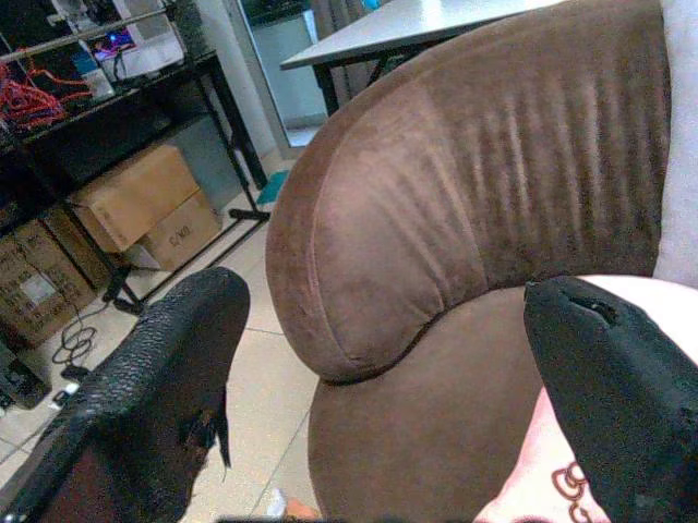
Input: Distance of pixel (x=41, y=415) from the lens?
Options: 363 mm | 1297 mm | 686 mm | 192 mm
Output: 1297 mm
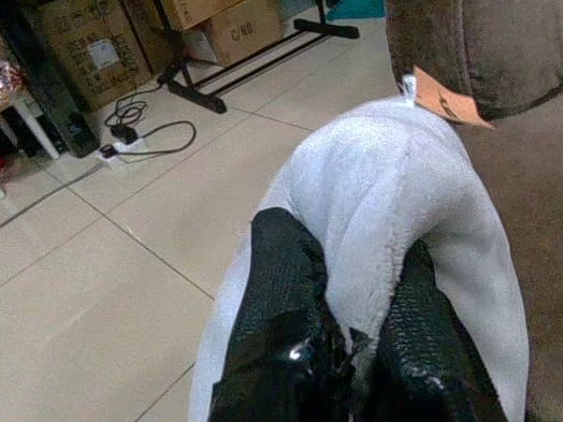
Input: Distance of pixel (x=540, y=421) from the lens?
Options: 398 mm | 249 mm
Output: 249 mm
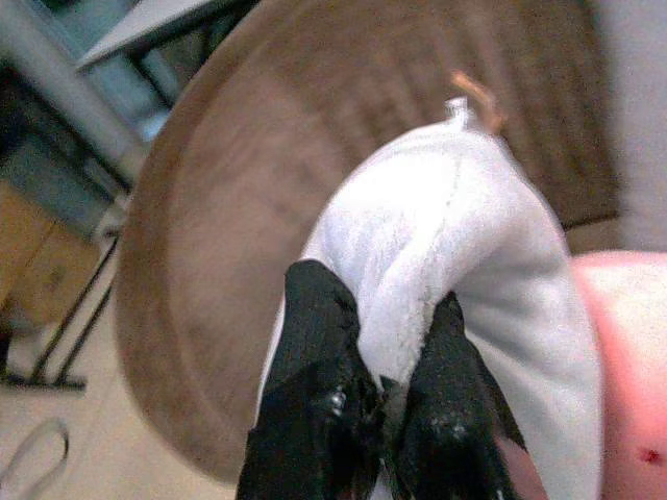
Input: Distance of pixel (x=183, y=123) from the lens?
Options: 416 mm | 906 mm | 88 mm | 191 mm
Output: 416 mm
